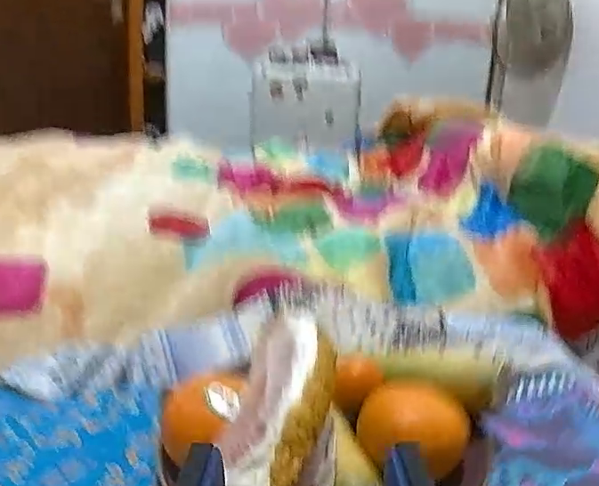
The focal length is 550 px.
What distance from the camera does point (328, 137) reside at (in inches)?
71.33

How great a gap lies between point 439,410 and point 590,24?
192.8 centimetres

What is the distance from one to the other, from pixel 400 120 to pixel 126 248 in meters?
0.783

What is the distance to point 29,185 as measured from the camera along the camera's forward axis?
2.385 feet

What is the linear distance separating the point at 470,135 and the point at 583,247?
34.6 cm

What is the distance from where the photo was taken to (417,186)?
1046 mm

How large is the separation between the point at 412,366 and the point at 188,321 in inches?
10.87

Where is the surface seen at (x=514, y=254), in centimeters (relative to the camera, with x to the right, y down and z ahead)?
(28.3, 0.9, 68.7)

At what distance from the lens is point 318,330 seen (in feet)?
0.906

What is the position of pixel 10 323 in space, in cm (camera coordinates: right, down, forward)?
(-31.3, 7.8, 52.9)

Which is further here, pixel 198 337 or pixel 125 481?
pixel 198 337

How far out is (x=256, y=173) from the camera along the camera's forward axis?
1060 mm

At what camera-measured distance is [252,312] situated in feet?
1.724

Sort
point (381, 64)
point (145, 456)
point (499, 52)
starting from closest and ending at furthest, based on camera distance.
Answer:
point (145, 456) < point (499, 52) < point (381, 64)

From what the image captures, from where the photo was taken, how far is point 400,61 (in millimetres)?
2144

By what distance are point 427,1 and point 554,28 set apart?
581mm

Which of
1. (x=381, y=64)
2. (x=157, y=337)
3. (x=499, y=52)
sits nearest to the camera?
(x=157, y=337)

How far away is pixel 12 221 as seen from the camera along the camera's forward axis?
0.655 m

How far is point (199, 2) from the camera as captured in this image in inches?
75.86

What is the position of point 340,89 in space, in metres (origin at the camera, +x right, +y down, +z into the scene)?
(0.133, -0.512, 1.768)

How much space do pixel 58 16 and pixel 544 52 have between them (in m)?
2.104

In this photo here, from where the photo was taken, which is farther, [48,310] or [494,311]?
[494,311]

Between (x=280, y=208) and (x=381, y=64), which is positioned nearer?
(x=280, y=208)
